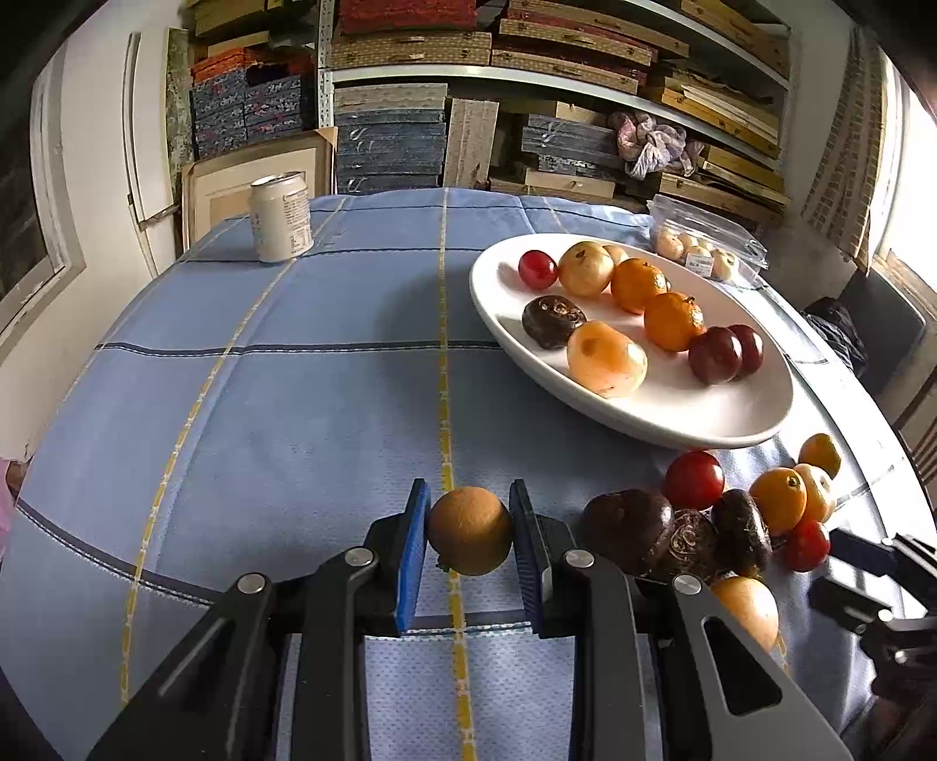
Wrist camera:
Could you tell me whether the tan round fruit located at <467, 524> would fit into a gap 0.06 m wide? Reply YES or NO.
YES.
The can or the dark fruit located at <717, 350>: which one is farther away from the camera?
can
Guess how far the tan round fruit located at <467, 524> is from the lens. Answer in m. Roughly is fine. Digits only.
0.10
